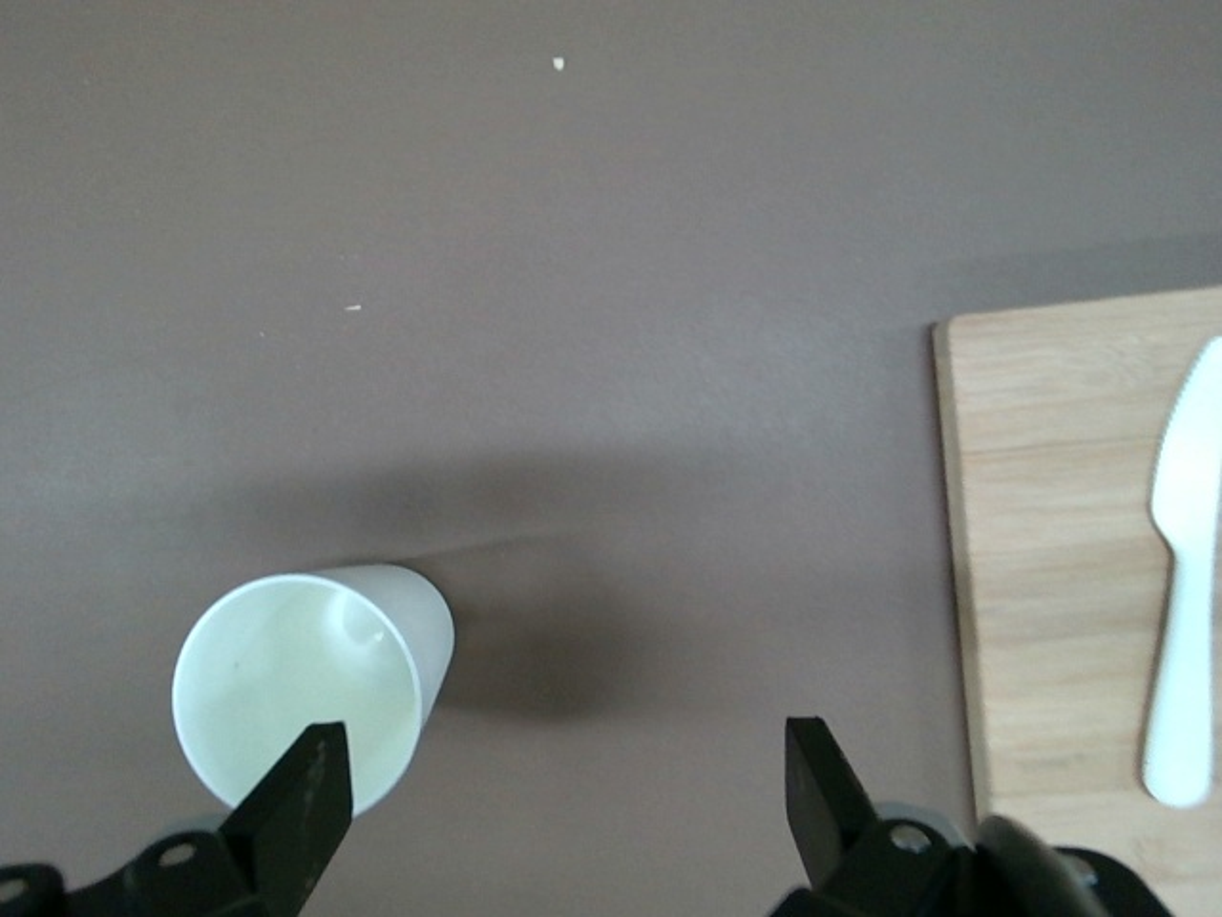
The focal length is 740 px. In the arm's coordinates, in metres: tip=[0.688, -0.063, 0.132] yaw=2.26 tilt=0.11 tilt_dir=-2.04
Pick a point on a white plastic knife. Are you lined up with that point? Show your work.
White plastic knife: pixel (1184, 575)
Going straight down, the gripper lands at: (600, 607)
Offset right in the picture: about 0.218 m
Offset up in the picture: about 0.013 m
Picture right, in the arm's axes = (cos(yaw), sin(yaw)) = (cos(2.26), sin(2.26)) = (-0.636, 0.772)
Picture up, in the arm's axes = (-sin(yaw), cos(yaw)) = (-0.772, -0.636)
Move = offset right * picture right + offset up * picture up = 0.218 * (-0.636, 0.772) + 0.013 * (-0.772, -0.636) = (-0.149, 0.160) m
Goal = tip + move = (0.688, -0.063) + (-0.149, 0.160) = (0.539, 0.097) m
Length of the move = sqrt((-0.149)^2 + 0.160^2) = 0.219 m
Lined up (within 0.02 m)? 0.219 >= 0.02, so no
